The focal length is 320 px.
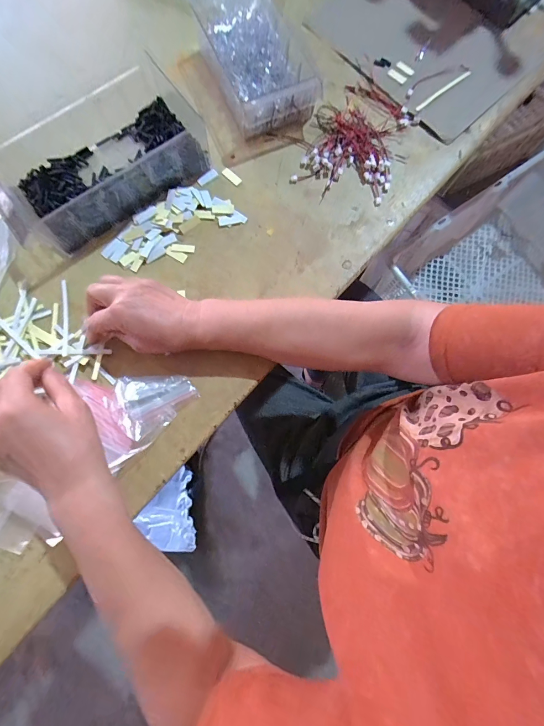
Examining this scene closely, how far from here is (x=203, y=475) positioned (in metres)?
1.024

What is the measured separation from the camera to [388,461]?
31.1 centimetres

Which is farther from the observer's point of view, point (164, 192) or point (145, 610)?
point (164, 192)

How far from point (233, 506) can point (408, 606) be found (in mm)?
906

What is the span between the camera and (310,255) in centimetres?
39.4

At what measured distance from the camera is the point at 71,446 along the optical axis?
0.261 metres

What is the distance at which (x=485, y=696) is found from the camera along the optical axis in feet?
0.486

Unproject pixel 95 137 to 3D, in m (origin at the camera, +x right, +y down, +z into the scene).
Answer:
(-0.231, -0.294, 0.421)

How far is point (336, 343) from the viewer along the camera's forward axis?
13.14 inches

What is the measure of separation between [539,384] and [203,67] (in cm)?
55.9

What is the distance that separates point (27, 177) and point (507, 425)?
0.566 m

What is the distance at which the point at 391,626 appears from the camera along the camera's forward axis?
202mm

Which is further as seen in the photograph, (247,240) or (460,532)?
(247,240)

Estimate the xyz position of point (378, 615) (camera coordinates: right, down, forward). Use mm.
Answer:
(71, 167, 213)

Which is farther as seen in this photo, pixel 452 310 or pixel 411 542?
pixel 452 310

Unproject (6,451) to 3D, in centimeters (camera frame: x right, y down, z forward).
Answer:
(-21.0, 7.0, 25.5)

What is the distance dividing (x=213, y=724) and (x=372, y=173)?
55.4 cm

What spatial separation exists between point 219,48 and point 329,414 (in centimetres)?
53.0

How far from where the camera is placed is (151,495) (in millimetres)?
347

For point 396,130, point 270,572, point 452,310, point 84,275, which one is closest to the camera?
point 452,310

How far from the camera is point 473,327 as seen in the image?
28.1 centimetres

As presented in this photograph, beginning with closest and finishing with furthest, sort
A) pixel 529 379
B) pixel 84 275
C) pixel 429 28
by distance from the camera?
pixel 529 379 → pixel 84 275 → pixel 429 28

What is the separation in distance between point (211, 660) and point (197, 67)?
68.7cm
